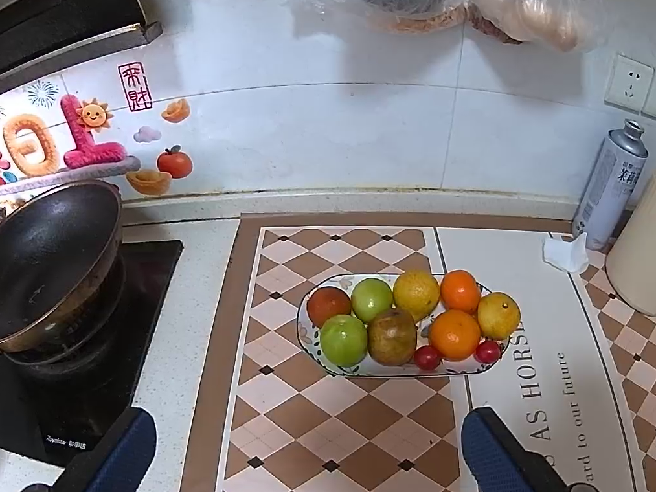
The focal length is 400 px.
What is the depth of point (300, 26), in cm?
42.8
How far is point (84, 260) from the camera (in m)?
0.54
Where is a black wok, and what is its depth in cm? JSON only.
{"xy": [39, 270], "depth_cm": 53.5}
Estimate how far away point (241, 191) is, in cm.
65.3
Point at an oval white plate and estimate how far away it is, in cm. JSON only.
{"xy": [467, 366], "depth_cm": 44.2}
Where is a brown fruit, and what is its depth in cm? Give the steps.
Pixel: (392, 336)
Endpoints: (391, 309), (394, 366)
Span in pixels = √((394 - 391)² + (366 - 309)²) = 57 px
Actual span ≈ 6.5 cm
Depth = focal length · actual span / span in pixels = 400 · 6.5 / 57 = 45.6 cm
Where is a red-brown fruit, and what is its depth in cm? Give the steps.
Pixel: (328, 306)
Endpoints: (307, 313), (346, 294)
Span in pixels = √((346 - 307)² + (313 - 294)²) = 43 px
Actual span ≈ 5.2 cm
Depth = focal length · actual span / span in pixels = 400 · 5.2 / 43 = 48.4 cm
